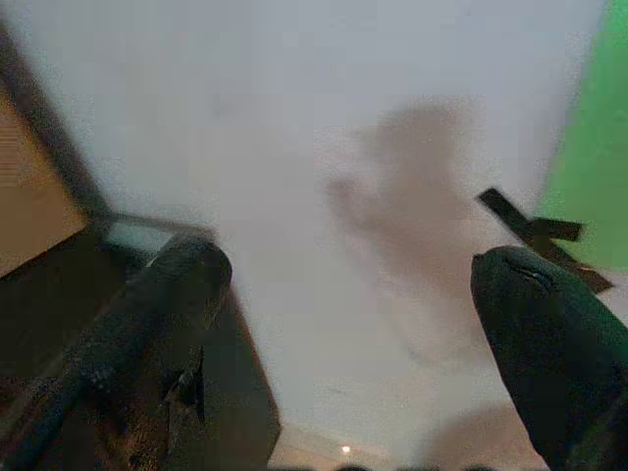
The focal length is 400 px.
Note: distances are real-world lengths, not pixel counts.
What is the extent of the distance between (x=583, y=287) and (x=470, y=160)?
0.753 ft

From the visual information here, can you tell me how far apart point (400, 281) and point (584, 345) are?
0.351 meters

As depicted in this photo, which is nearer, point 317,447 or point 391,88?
point 391,88

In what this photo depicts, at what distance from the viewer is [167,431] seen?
6.9 cm

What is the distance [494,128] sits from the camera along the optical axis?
0.265 metres

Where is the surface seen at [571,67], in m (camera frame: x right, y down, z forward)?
(0.144, -0.095, 0.226)

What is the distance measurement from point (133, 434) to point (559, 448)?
6.9 centimetres

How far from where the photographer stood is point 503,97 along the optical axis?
0.821 feet

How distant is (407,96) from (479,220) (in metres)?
0.114

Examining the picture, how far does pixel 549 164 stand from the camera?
0.264 metres

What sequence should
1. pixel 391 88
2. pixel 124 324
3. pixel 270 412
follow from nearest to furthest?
pixel 124 324 → pixel 391 88 → pixel 270 412

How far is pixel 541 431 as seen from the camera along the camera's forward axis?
71 millimetres

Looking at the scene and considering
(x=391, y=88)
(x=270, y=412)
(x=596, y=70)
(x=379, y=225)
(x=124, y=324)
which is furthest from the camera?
(x=270, y=412)

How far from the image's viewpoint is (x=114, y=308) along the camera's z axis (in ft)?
0.223

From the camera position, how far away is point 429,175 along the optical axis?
31.0 centimetres

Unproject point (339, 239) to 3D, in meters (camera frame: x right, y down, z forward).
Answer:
(0.022, 0.006, 0.407)

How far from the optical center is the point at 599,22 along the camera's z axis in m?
0.209

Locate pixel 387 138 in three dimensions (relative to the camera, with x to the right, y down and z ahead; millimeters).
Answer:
(53, -73, 304)

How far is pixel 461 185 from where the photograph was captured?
304mm

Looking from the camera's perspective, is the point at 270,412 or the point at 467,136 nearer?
the point at 467,136

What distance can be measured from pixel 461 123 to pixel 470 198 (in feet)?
0.205

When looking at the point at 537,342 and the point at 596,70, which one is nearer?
the point at 537,342
